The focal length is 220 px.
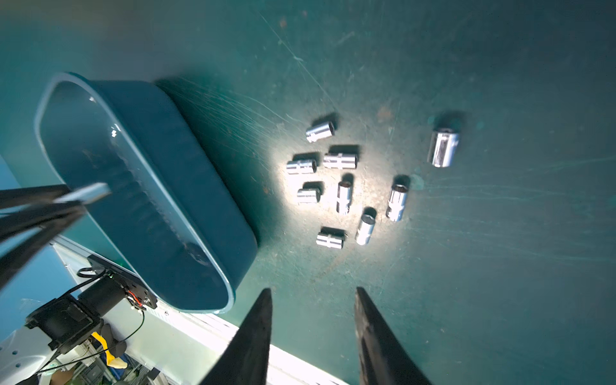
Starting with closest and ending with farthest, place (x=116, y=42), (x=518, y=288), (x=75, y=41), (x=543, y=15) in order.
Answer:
(x=543, y=15) < (x=518, y=288) < (x=116, y=42) < (x=75, y=41)

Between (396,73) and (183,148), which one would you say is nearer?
(396,73)

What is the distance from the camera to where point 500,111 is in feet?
0.427

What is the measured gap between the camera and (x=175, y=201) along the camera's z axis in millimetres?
171

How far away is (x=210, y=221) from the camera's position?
200 millimetres

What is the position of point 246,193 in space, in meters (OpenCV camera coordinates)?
(-0.065, 0.008, 0.235)

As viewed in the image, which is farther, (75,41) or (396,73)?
(75,41)

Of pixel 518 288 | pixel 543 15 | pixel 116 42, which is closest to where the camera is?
pixel 543 15

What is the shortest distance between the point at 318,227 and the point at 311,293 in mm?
96

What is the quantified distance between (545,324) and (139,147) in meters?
0.344

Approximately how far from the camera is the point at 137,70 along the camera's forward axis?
8.70 inches

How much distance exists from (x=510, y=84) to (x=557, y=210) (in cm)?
8.4

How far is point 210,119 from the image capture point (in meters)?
0.212

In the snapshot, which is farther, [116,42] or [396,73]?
[116,42]

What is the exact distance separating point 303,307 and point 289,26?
284 millimetres

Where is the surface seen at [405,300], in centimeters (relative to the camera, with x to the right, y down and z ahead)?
(9.8, 10.7, 21.5)

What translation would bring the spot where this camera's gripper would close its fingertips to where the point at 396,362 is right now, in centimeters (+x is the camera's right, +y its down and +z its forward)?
(2.4, -0.5, -3.5)

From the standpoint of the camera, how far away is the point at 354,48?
14.4 cm

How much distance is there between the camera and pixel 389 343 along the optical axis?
0.066 metres

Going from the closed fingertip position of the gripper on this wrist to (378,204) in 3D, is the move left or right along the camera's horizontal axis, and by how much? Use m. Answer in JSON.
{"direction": "right", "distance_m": 0.060}

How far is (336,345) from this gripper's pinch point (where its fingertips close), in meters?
0.249

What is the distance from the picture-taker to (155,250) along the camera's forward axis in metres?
0.283

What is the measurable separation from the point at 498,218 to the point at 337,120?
134 millimetres

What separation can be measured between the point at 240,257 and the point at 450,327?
0.214m

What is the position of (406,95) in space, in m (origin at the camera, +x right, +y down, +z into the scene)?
(0.067, -0.056, 0.145)

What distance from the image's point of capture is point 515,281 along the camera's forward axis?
6.59 inches

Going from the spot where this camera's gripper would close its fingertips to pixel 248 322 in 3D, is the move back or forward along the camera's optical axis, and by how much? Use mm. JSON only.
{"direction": "back", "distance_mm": 21}
